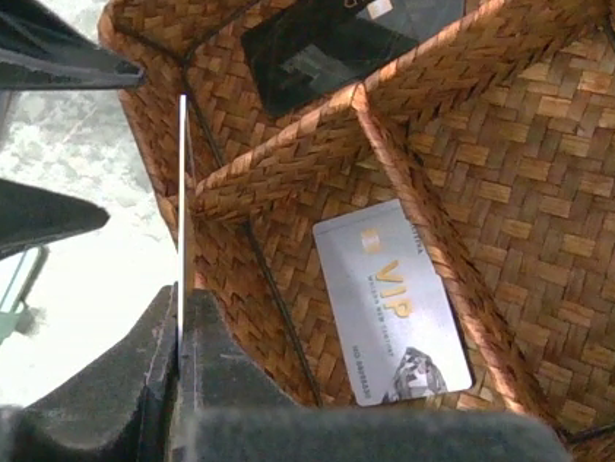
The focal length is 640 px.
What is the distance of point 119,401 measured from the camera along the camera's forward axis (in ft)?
0.256

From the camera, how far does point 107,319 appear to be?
37.9 cm

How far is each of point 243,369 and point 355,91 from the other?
175 millimetres

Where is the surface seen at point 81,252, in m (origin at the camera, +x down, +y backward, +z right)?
(0.014, -0.391, -0.145)

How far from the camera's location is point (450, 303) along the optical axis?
0.989 feet

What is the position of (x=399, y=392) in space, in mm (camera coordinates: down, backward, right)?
(74, -303, 41)

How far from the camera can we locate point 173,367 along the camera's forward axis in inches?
3.80

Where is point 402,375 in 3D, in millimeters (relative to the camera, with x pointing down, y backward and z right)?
(66, -303, 42)

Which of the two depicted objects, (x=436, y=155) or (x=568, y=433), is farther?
(x=436, y=155)

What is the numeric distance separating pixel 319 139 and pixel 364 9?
0.309 feet

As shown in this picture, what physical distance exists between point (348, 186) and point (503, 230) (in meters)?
0.075

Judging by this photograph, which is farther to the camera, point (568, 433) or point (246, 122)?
point (246, 122)

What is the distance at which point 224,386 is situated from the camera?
0.085 meters

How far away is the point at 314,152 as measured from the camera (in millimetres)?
285

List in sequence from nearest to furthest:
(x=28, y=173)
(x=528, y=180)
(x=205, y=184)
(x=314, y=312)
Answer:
(x=205, y=184) < (x=528, y=180) < (x=314, y=312) < (x=28, y=173)

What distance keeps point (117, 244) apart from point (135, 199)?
0.030 m

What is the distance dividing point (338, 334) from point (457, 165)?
0.097 metres

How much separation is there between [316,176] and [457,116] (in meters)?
0.071

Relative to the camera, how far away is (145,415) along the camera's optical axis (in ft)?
0.243

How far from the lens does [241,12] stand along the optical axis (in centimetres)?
35.2

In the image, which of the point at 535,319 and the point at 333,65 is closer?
the point at 535,319

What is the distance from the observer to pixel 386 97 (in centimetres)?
26.4

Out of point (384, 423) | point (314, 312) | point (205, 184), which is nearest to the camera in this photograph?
point (384, 423)
